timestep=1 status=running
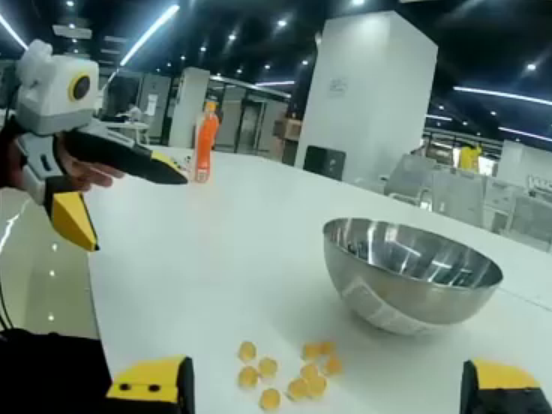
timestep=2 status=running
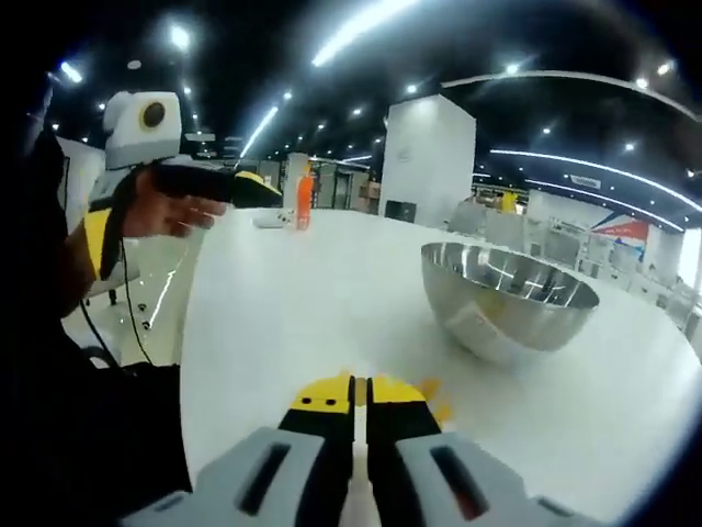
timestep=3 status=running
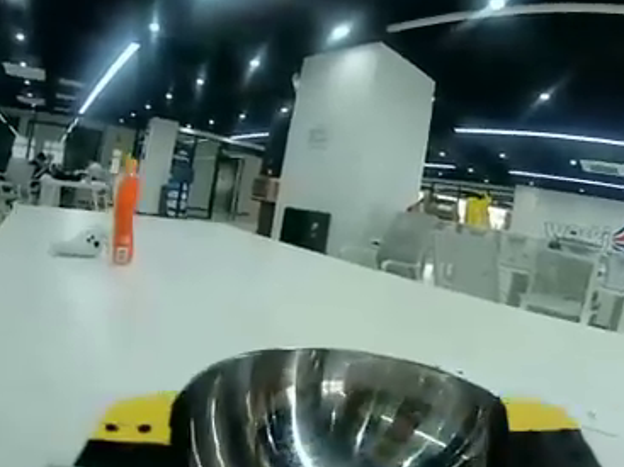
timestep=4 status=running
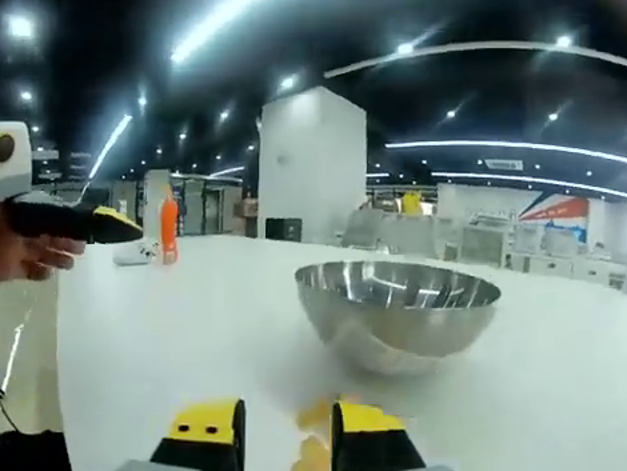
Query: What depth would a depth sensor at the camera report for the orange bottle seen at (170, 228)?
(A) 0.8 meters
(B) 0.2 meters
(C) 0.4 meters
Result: A
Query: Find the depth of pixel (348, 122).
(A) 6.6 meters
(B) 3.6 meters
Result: B
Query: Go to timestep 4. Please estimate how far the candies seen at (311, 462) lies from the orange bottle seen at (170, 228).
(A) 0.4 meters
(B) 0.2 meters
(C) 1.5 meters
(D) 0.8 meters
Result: D
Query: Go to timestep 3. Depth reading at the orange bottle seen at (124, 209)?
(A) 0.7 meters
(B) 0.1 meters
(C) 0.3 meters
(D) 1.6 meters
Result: A
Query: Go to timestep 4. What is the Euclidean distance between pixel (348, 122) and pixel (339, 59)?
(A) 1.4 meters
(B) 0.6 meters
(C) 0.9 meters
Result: C
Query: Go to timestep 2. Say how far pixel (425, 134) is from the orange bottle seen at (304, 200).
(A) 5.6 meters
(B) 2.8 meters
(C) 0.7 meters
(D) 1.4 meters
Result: B
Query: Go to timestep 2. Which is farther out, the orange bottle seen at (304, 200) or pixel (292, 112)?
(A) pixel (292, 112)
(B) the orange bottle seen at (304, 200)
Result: A
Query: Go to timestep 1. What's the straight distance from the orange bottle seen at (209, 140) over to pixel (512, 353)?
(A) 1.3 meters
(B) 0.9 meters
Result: B
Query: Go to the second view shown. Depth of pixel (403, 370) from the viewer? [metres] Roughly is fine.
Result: 0.2 meters
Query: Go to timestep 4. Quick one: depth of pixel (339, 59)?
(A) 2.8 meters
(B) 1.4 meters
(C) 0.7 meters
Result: A
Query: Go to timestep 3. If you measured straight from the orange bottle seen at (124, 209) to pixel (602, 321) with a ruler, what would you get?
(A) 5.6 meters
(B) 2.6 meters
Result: B
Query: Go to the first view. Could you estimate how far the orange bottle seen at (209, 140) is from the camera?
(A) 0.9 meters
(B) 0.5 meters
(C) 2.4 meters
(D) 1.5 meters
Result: A
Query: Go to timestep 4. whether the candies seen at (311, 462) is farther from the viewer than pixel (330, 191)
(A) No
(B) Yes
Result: A
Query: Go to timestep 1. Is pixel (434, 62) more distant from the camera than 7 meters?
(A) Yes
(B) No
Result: B
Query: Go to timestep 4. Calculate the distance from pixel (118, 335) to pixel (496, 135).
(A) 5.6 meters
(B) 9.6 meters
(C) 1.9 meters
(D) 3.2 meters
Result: A
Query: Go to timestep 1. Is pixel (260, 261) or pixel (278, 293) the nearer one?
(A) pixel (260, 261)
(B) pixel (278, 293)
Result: B
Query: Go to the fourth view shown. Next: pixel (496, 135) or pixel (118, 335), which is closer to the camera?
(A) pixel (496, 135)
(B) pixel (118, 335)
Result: B
